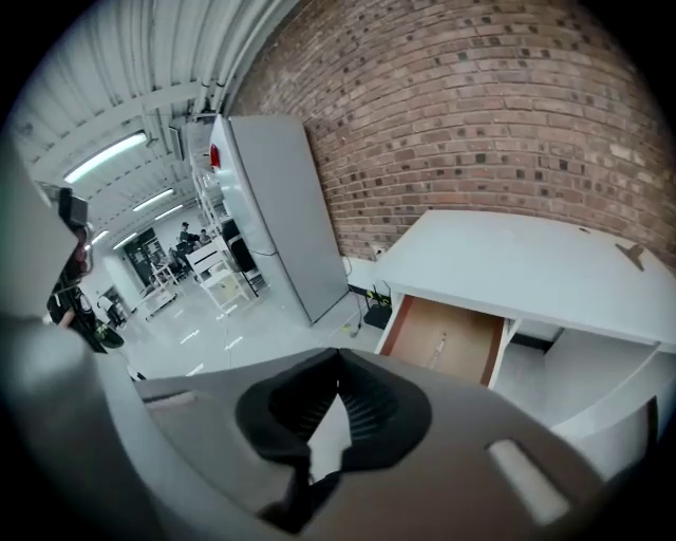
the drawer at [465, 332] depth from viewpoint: 0.372 m.
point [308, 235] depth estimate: 1.110 m.
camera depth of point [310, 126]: 0.924 m.
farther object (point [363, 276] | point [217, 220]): Point [217, 220].
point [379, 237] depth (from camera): 1.075 m.
